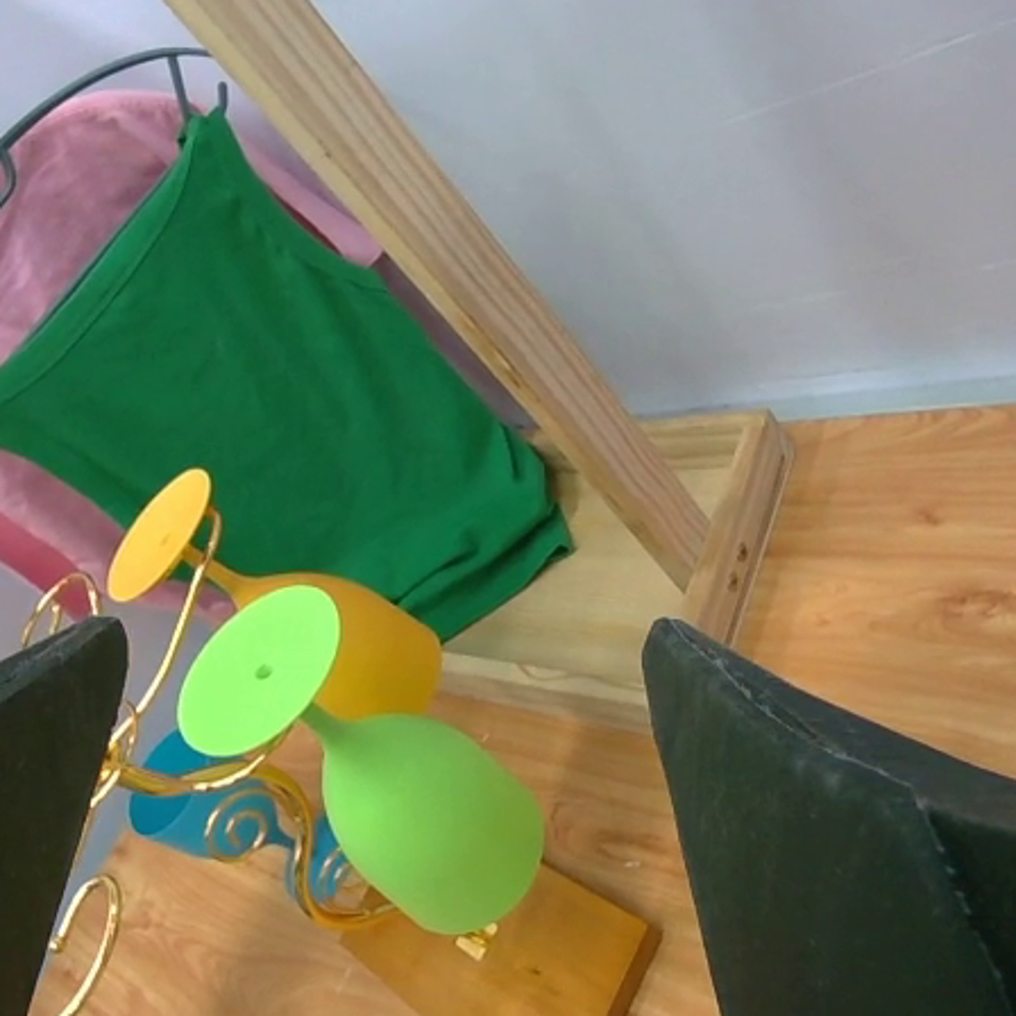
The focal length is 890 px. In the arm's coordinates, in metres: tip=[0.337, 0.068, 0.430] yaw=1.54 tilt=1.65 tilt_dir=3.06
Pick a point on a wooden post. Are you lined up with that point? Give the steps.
Wooden post: pixel (268, 35)
Going straight down, the gripper lands: below the image
Gap right in the image ≈ -0.037 m
Gap up in the image ≈ 0.304 m
Image right, in the arm's axes = (cos(yaw), sin(yaw)) = (cos(1.54), sin(1.54)) = (0.031, 1.000)
Image up, in the arm's axes = (-sin(yaw), cos(yaw)) = (-1.000, 0.031)
Move = gap right · image right + gap up · image up = -0.037 · (0.031, 1.000) + 0.304 · (-1.000, 0.031) = (-0.305, -0.028) m
Goal = tip + move = (0.337, 0.068) + (-0.305, -0.028) = (0.032, 0.040) m
Length of the move = √((-0.305)² + (-0.028)²) = 0.306 m
Lined up (within 0.02 m)? 0.306 ≥ 0.02, so no
